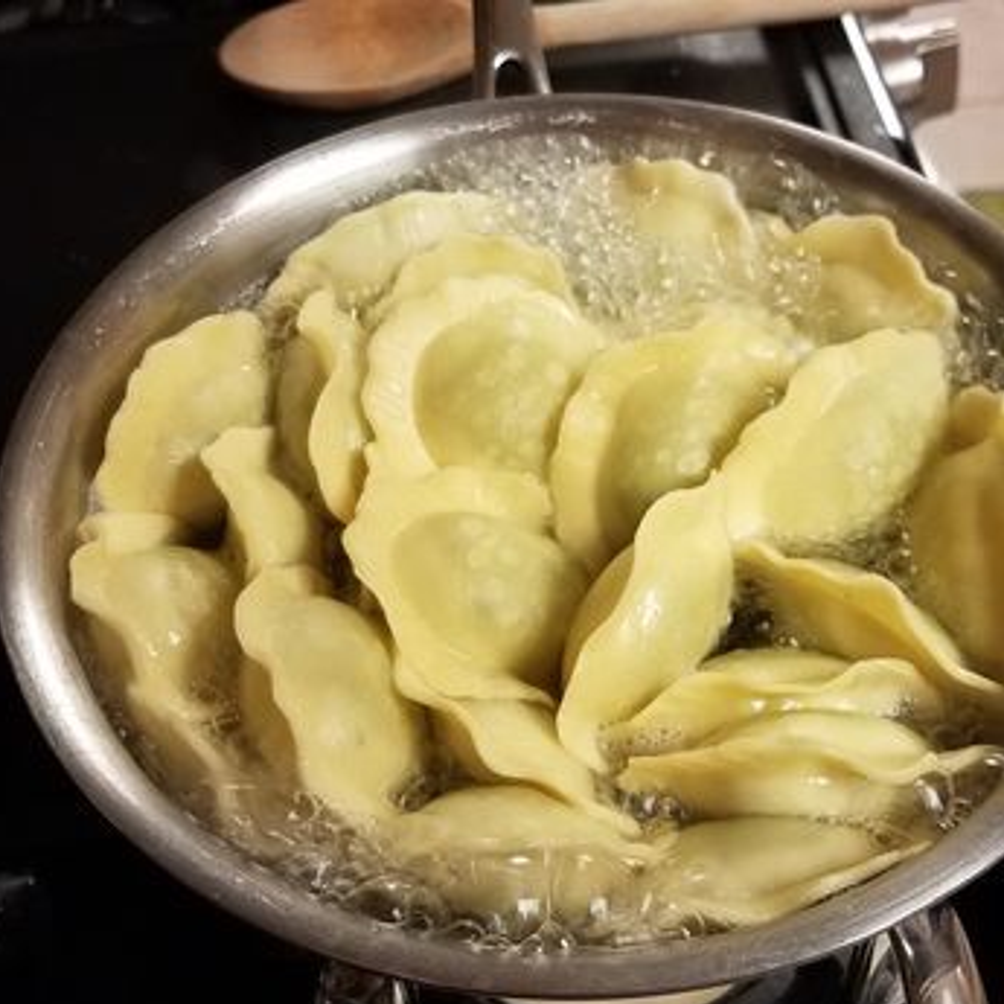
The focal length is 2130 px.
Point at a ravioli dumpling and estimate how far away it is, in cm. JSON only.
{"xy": [804, 772], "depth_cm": 51.0}
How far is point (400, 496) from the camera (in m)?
0.550
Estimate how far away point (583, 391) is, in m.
0.578
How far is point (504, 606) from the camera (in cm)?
54.2
